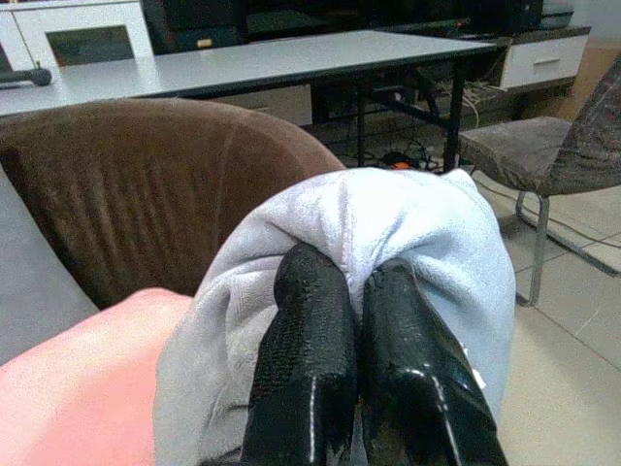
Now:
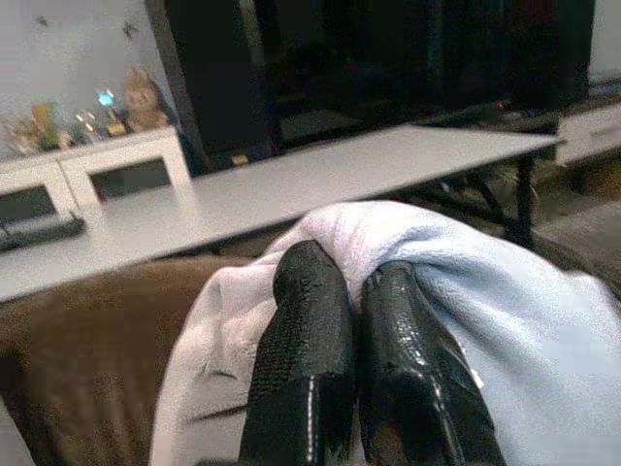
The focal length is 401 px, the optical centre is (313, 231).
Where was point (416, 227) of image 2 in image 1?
moved
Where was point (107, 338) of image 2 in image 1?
[92, 149]
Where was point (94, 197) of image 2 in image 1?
[53, 58]
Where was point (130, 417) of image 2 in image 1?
[114, 213]
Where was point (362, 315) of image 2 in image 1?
on the gripper
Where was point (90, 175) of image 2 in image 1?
[47, 32]
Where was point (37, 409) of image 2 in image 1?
[35, 197]
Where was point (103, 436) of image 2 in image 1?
[91, 225]
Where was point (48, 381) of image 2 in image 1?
[42, 176]
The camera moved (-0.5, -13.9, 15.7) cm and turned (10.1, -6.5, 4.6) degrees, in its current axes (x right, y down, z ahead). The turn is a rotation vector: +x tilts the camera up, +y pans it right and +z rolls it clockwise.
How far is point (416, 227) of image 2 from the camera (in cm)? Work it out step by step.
Match in image 1: it moved, so can't triangulate
Depth ~ 9.1 cm
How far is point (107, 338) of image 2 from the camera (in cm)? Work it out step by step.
Match in image 1: (92, 149)
Lens distortion: small
Without the rotation = (92, 149) rotated by (-10.1, 6.5, -4.6) degrees = (148, 238)
Disparity in y = 238 - 338 = -100 px
Pixels from centre = 238 - 231 = 7 px
Depth = (focal length * move down - pixels from centre * move ahead) / disparity = (401 * (-13.9) - 7 * 15.7) / (-100) = (-5573.9 - 109.9) / (-100) = -5683.8 / (-100) = 56.8 cm
